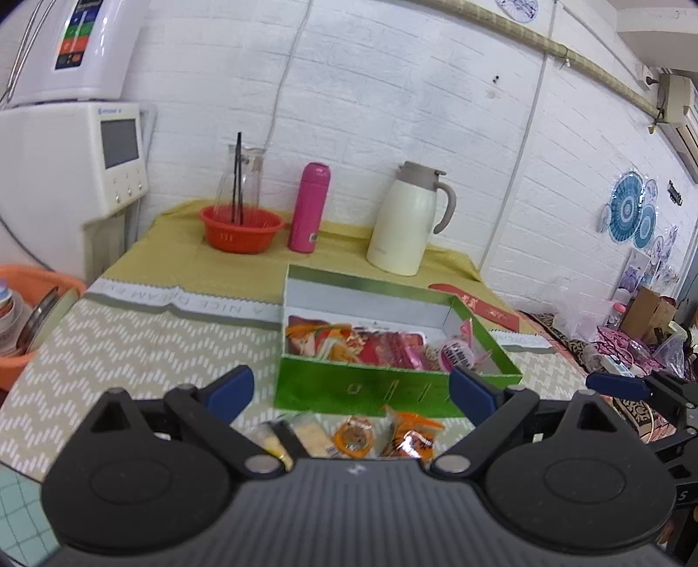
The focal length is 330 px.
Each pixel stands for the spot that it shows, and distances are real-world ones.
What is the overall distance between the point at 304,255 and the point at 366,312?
0.857ft

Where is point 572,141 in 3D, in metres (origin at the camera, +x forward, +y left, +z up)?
(0.820, -0.703, 0.488)

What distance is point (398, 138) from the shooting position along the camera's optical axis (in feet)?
2.41

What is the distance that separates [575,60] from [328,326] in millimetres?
1068

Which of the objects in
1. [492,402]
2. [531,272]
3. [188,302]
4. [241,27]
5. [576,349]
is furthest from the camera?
[531,272]

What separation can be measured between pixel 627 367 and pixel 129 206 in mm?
1604

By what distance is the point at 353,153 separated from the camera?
732 millimetres

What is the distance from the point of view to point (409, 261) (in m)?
0.76

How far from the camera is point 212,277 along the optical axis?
0.50 metres

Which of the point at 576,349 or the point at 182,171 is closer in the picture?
the point at 182,171

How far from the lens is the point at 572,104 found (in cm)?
75.6

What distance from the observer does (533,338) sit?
628 mm

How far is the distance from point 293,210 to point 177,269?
352 mm

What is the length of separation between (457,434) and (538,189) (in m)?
0.85

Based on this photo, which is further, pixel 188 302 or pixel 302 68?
pixel 302 68

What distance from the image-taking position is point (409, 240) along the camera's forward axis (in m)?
0.73

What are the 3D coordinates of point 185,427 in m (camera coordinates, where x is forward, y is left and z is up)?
(0.073, 0.047, -0.037)

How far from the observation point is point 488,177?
83.0 cm

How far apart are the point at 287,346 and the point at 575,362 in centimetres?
81.9

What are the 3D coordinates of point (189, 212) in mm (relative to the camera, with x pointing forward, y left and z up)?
(682, 404, 183)

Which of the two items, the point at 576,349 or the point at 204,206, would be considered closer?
the point at 204,206

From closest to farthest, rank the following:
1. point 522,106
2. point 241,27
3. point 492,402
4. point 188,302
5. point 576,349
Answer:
point 492,402
point 188,302
point 241,27
point 522,106
point 576,349

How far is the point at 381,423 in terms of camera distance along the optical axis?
0.32 metres
